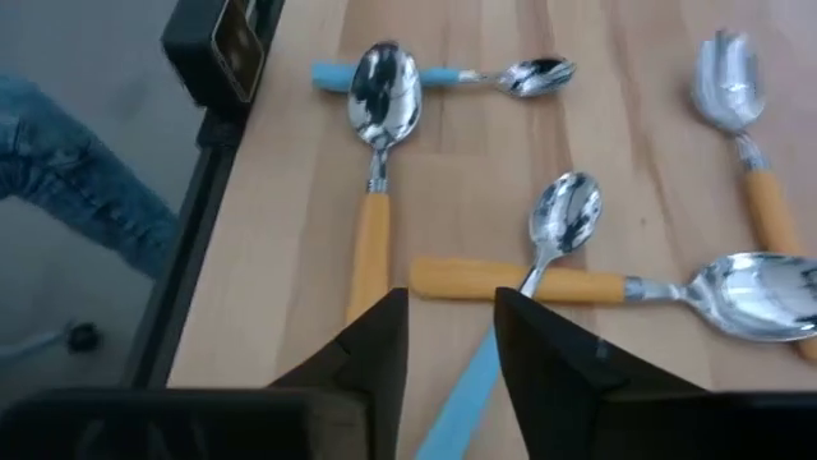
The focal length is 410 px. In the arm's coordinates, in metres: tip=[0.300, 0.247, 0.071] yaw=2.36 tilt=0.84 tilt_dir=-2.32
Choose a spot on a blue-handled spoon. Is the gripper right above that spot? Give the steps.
Blue-handled spoon: pixel (538, 77)
Spot straight below the gripper: (444, 355)
Gap right in the picture ≈ 0.061 m
Gap up in the picture ≈ 0.159 m
Picture right, in the arm's axes = (cos(yaw), sin(yaw)) = (cos(2.36), sin(2.36)) = (-0.710, 0.704)
Picture up, in the arm's axes = (-sin(yaw), cos(yaw)) = (-0.704, -0.710)
Move = gap right × picture right + gap up × picture up = 0.061 × (-0.710, 0.704) + 0.159 × (-0.704, -0.710) = (-0.155, -0.070) m
Goal = tip + move = (0.300, 0.247) + (-0.155, -0.070) = (0.145, 0.177) m
Length of the move = √((-0.155)² + (-0.070)²) = 0.170 m
Lined up (within 0.02 m)? 0.170 ≥ 0.02, so no
